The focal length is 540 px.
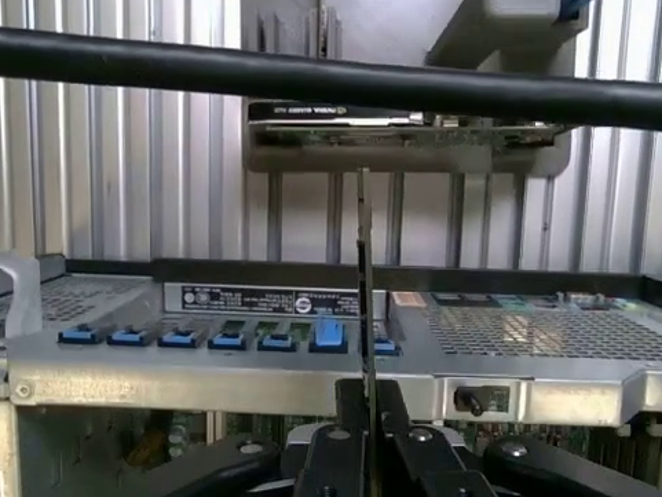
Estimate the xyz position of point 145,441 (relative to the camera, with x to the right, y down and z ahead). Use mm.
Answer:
(-100, 104, 288)

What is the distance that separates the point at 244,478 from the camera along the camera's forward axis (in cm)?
9.9

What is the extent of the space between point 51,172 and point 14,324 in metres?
0.169

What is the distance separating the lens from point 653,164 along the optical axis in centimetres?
35.2

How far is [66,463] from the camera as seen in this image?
243mm

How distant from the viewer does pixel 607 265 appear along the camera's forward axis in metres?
0.360

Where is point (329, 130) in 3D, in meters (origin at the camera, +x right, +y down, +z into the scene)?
(-0.001, -0.060, 0.277)

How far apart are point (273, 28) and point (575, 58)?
0.629 ft

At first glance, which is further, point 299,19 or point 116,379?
point 299,19

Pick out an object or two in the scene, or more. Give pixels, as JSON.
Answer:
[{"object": "ram", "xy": [365, 248]}, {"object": "cable", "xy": [299, 73]}]

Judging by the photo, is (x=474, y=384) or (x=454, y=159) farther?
(x=454, y=159)

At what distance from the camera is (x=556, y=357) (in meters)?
0.219

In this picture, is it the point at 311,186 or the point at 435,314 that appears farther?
the point at 311,186

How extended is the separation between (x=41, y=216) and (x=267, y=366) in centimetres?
24.6

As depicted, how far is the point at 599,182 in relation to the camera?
35.4 centimetres

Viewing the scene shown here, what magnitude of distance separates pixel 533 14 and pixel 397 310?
15.7cm

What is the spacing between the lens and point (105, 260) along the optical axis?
14.23 inches

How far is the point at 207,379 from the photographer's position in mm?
195
